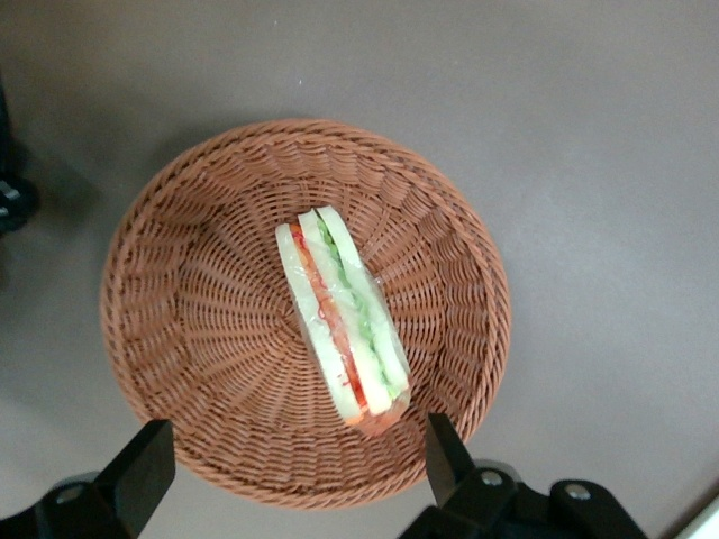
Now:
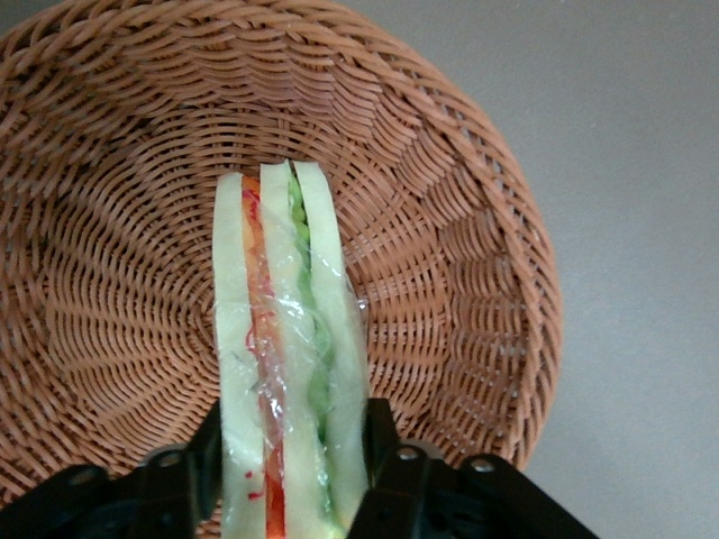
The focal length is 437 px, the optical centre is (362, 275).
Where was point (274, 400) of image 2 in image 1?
[342, 338]
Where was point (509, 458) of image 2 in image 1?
[494, 355]
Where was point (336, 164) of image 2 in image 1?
[342, 202]
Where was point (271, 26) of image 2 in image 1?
[287, 140]
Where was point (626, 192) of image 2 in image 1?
[535, 168]
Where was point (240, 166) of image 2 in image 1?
[285, 219]
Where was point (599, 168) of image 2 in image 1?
[512, 157]
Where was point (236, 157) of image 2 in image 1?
[280, 214]
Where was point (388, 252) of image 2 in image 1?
[388, 247]
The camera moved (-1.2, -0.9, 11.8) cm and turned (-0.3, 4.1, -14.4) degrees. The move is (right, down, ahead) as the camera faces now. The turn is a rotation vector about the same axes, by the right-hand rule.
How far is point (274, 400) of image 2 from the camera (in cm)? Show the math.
In image 1: (342, 338)
Lens distortion: small
With the camera's turn undone = (342, 338) rotated by (0.3, -4.1, 14.4) degrees = (296, 325)
Parallax in y = 325 − 400 = -75 px
Pixels from centre = 325 − 275 = 50 px
Depth = (focal length × move down − pixels from centre × move ahead) / parallax = (437 × (-0.9) − 50 × 11.8) / (-75) = (-393.3 − 590) / (-75) = -983.3 / (-75) = 13.1 cm
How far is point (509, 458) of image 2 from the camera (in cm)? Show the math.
In image 1: (494, 355)
Lens distortion: small
With the camera's turn undone = (494, 355) rotated by (0.3, -4.1, 14.4) degrees = (438, 377)
Parallax in y = 377 − 458 = -81 px
Pixels from centre = 377 − 275 = 102 px
Depth = (focal length × move down − pixels from centre × move ahead) / parallax = (437 × (-0.9) − 102 × 11.8) / (-81) = (-393.3 − 1203.6) / (-81) = -1596.9 / (-81) = 19.7 cm
